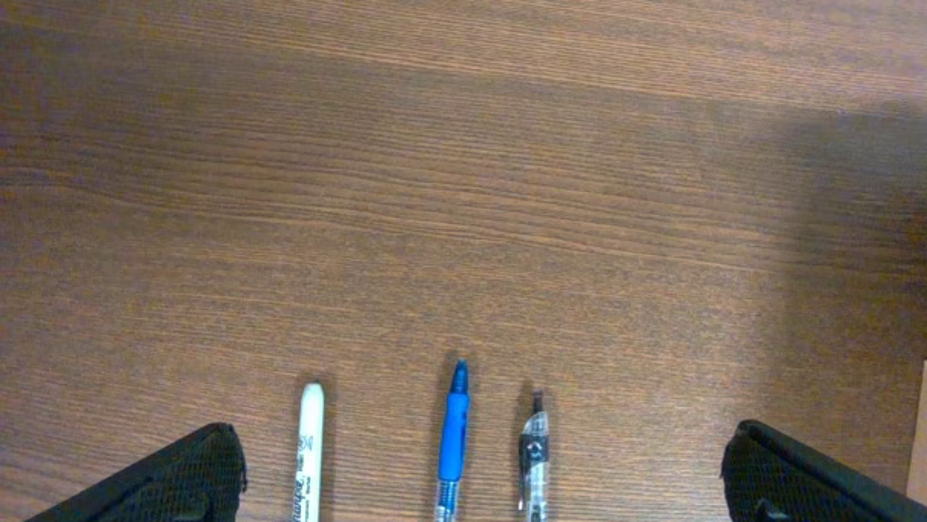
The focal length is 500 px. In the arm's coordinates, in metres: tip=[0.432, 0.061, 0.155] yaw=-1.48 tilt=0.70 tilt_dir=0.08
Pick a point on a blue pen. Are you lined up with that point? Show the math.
Blue pen: pixel (458, 399)
Spot straight below the gripper: (483, 418)
Offset right in the picture ≈ -0.013 m
Offset up in the picture ≈ 0.008 m
Picture right, in the arm's axes = (cos(yaw), sin(yaw)) = (cos(-1.48), sin(-1.48)) = (0.091, -0.996)
Picture up, in the arm's axes = (-sin(yaw), cos(yaw)) = (0.996, 0.091)
Move = offset right × picture right + offset up × picture up = -0.013 × (0.091, -0.996) + 0.008 × (0.996, 0.091) = (0.007, 0.014) m
Target = tip + move = (0.432, 0.061) + (0.007, 0.014) = (0.439, 0.075) m
Distance to move = √(0.007² + 0.014²) = 0.016 m
Lined up (within 0.02 m)? 0.016 < 0.02, so yes
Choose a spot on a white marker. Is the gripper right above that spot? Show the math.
White marker: pixel (312, 403)
Spot straight below the gripper: (483, 418)
Offset right in the picture ≈ -0.085 m
Offset up in the picture ≈ 0.006 m
Picture right, in the arm's axes = (cos(yaw), sin(yaw)) = (cos(-1.48), sin(-1.48)) = (0.091, -0.996)
Picture up, in the arm's axes = (-sin(yaw), cos(yaw)) = (0.996, 0.091)
Move = offset right × picture right + offset up × picture up = -0.085 × (0.091, -0.996) + 0.006 × (0.996, 0.091) = (-0.002, 0.085) m
Target = tip + move = (0.432, 0.061) + (-0.002, 0.085) = (0.430, 0.146) m
Distance to move = √((-0.002)² + 0.085²) = 0.085 m
Lined up (within 0.02 m)? 0.085 ≥ 0.02, so no
